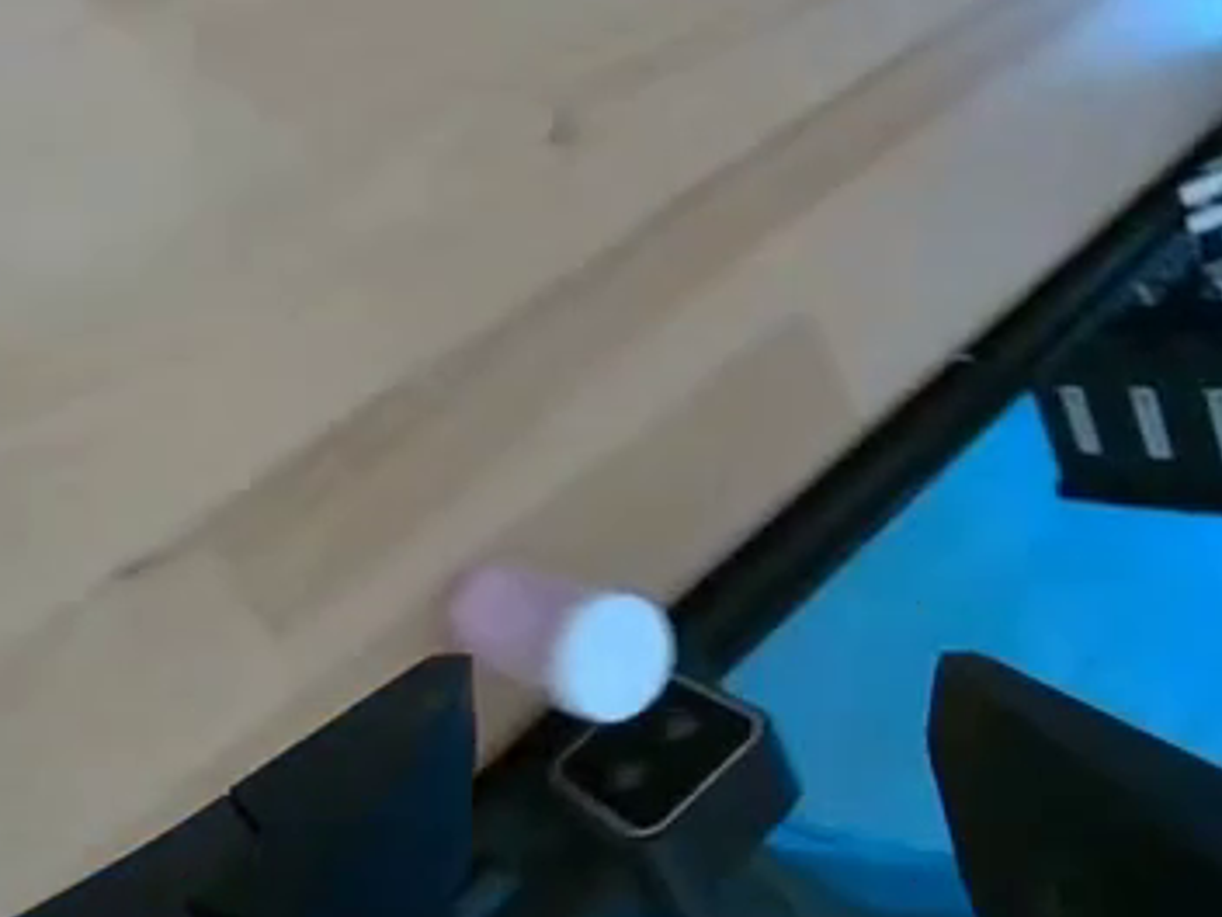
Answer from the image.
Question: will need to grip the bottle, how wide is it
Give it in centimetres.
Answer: 2.5 cm

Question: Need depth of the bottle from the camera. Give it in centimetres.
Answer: 22.6 cm

